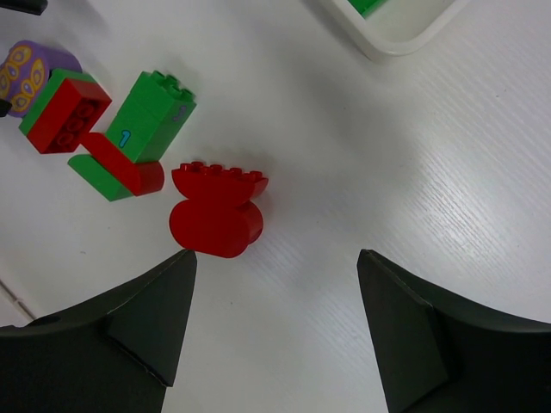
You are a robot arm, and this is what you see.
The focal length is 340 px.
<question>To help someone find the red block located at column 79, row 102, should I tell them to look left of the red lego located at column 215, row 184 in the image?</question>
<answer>yes</answer>
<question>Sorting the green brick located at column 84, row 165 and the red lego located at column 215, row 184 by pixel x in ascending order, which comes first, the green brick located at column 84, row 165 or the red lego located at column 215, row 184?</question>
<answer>the green brick</answer>
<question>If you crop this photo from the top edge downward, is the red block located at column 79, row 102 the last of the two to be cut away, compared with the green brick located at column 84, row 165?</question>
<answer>no</answer>
